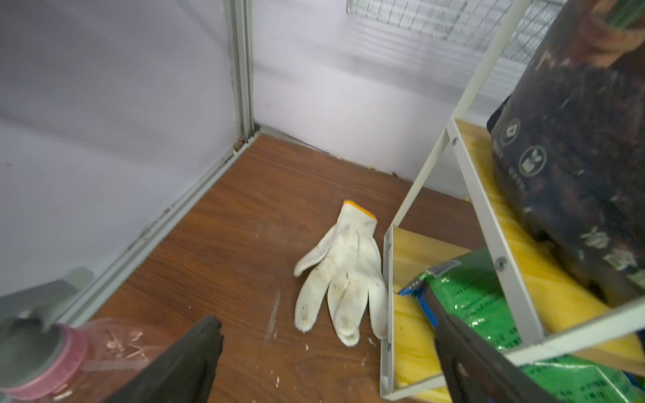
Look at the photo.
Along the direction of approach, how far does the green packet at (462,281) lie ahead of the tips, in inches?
4.3 in

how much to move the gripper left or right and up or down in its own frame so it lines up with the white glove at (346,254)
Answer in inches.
right by 1.2 in, then down by 4.9 in

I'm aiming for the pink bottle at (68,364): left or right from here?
left

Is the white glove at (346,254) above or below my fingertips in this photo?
above

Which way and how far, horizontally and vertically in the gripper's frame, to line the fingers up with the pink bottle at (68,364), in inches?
left by 5.4 in, then down by 1.6 in

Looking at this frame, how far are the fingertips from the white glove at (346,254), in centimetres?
23.4 cm

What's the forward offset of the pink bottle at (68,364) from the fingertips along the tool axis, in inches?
0.3 in

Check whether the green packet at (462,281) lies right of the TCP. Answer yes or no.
yes

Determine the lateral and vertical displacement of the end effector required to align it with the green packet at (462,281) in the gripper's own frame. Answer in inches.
right by 5.5 in, then down by 3.5 in

